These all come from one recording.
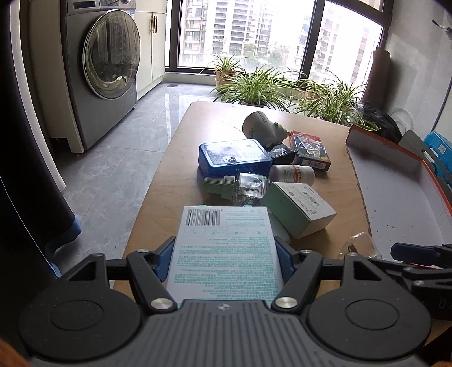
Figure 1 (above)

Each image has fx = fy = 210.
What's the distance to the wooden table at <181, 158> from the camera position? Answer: 30.2 centimeters
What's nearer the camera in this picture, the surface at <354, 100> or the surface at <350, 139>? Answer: The surface at <350, 139>
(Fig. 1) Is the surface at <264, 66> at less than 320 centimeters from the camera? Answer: Yes
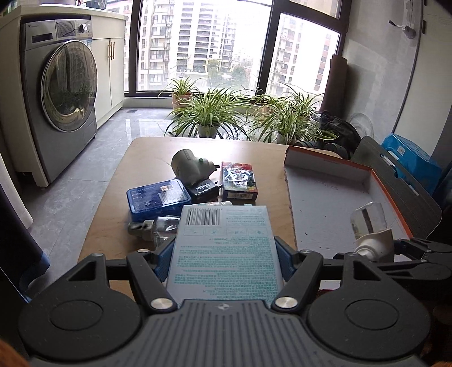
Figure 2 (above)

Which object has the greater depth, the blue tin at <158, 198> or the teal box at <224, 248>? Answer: The blue tin
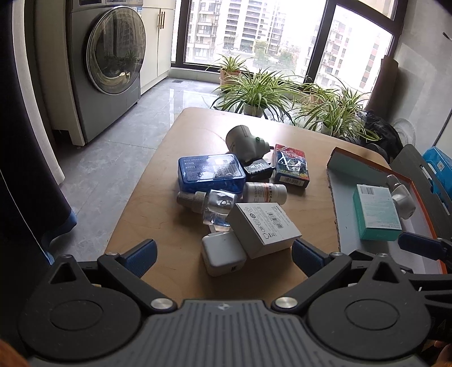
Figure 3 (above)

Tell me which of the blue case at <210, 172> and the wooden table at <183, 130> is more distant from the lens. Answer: The wooden table
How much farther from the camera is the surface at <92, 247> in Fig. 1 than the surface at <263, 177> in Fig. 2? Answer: 14.6 centimeters
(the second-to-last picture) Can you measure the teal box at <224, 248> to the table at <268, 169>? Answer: 34.0 centimeters
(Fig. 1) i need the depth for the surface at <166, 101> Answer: 138.2 centimeters
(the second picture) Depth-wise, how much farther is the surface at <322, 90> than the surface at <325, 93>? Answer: 23.9 centimeters
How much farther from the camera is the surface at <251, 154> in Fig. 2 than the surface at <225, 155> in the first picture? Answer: 21.7 centimeters
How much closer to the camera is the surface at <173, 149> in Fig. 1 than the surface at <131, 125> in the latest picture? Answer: 74.5 centimeters
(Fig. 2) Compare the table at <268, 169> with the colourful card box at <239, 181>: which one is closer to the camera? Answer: The colourful card box
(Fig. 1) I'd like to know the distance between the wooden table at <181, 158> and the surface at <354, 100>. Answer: 173.8 centimeters
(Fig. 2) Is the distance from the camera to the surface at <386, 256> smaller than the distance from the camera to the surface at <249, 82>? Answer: Yes
